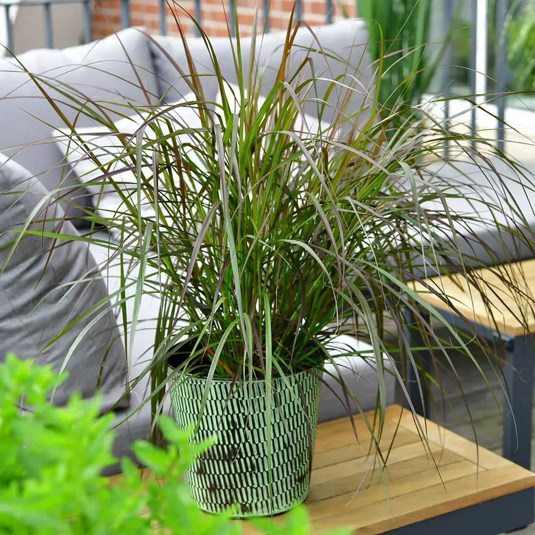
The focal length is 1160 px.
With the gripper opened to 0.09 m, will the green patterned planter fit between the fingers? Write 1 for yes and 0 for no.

0

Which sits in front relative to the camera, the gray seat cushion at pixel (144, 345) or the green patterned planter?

The green patterned planter

